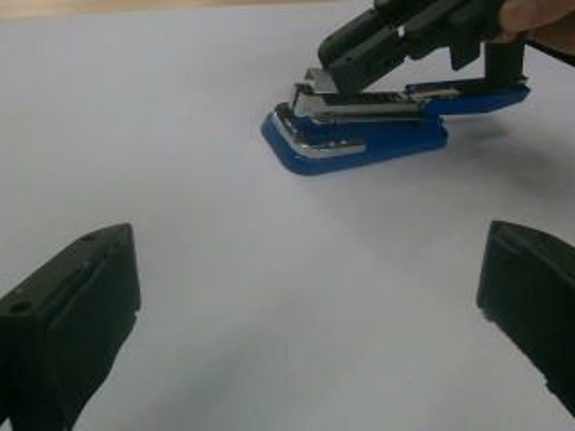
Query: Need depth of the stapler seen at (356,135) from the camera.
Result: 252 mm or so.
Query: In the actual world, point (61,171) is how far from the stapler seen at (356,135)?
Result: approx 173 mm
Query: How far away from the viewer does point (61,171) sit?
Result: I'd say 198 mm.
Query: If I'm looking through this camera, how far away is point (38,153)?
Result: The depth is 203 mm.
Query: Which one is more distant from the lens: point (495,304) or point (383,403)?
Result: Point (383,403).
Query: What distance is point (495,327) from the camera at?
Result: It's 190 mm away.
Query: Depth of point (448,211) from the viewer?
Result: It's 244 mm away.
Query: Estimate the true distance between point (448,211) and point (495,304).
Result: approx 165 mm
